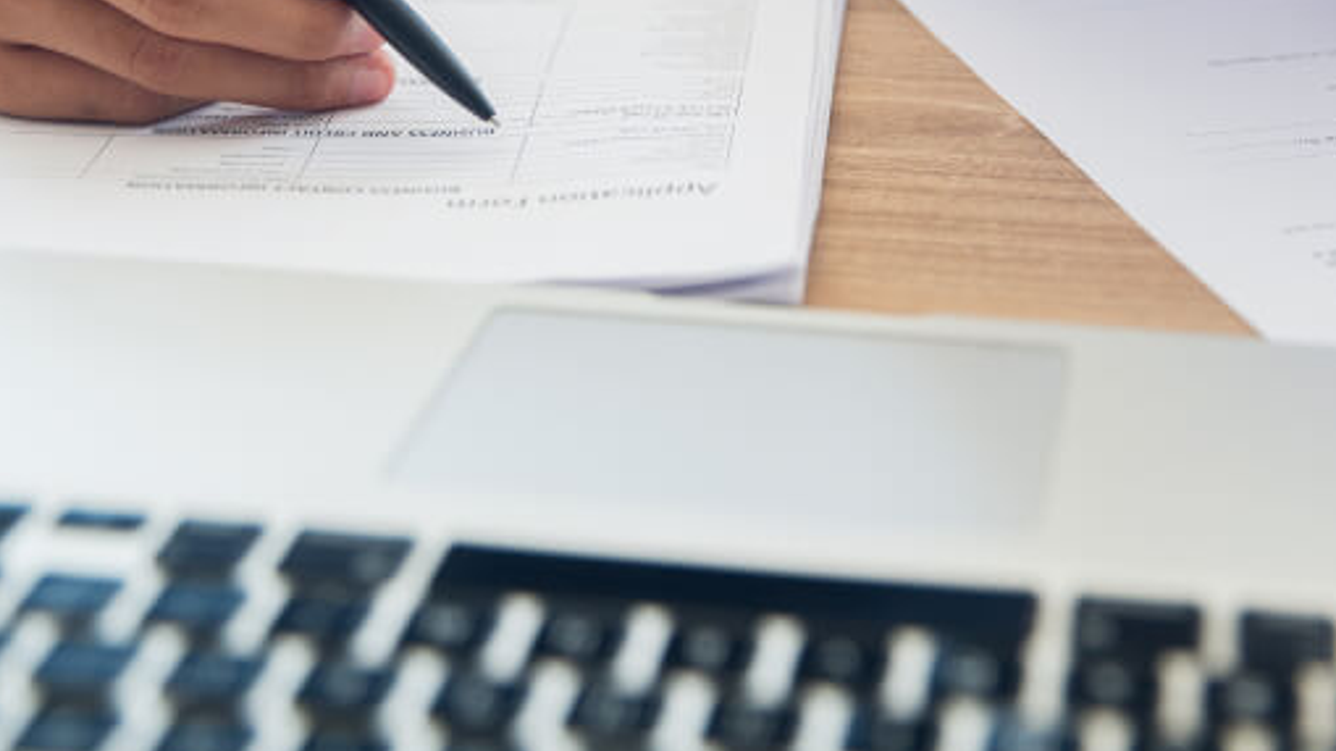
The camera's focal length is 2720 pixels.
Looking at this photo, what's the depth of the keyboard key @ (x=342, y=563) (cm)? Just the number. 45.3
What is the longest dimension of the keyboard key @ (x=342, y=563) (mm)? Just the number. 21
